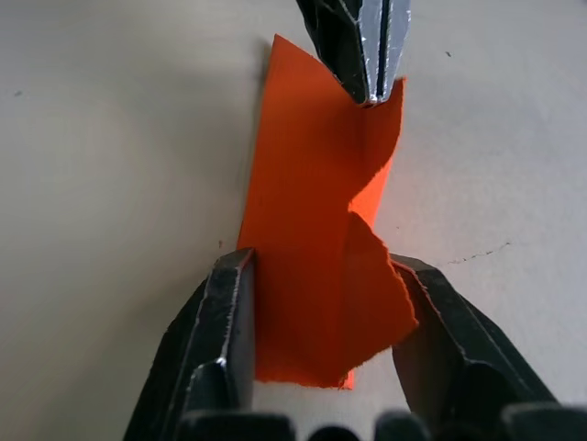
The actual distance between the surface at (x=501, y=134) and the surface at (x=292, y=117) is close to eleven centimetres.
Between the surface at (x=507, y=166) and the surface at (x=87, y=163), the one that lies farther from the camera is the surface at (x=507, y=166).
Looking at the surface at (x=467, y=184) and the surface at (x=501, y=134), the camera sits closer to the surface at (x=467, y=184).
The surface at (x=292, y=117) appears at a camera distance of thirteen centimetres.
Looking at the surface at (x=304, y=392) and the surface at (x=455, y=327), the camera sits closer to the surface at (x=455, y=327).
